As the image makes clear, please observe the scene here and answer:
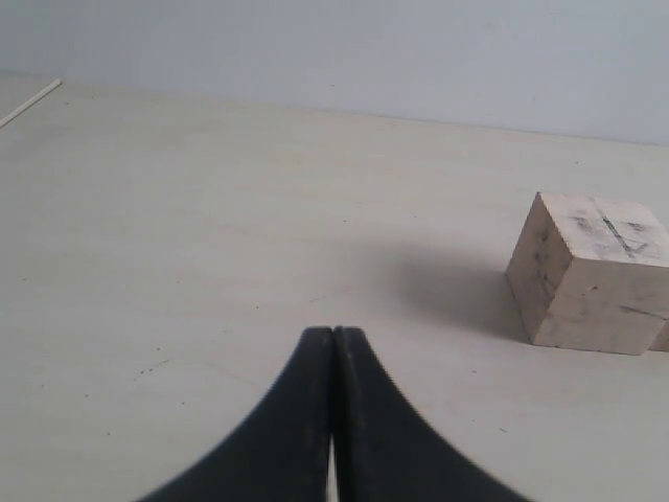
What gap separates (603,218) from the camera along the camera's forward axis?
345 millimetres

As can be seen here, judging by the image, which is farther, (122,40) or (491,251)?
(122,40)

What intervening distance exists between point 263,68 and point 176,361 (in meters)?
0.429

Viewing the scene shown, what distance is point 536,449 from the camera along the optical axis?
0.288m

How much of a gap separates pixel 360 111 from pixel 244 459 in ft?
2.064

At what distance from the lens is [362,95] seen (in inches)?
25.76

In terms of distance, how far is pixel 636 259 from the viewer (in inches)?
12.18

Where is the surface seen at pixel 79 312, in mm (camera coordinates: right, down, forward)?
(-173, 58, 355)

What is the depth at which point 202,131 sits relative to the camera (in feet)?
1.944

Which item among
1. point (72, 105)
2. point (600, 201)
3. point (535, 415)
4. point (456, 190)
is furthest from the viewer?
point (72, 105)

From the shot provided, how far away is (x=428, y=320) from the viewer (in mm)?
366

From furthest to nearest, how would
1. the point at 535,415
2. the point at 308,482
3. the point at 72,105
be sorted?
the point at 72,105
the point at 535,415
the point at 308,482

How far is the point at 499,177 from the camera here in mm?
558

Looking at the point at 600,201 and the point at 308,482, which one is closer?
the point at 308,482

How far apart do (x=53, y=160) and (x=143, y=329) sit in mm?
263

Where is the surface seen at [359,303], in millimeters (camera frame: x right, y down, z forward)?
(19, 56, 376)

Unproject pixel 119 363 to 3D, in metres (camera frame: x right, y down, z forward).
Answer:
(-0.132, 0.084, 0.321)

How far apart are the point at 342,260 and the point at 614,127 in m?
0.450

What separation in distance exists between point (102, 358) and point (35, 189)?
0.223 meters

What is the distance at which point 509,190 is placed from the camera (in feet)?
1.757

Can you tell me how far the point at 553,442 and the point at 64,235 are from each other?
15.01 inches

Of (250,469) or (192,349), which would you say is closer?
(250,469)

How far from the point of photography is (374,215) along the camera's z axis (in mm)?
476
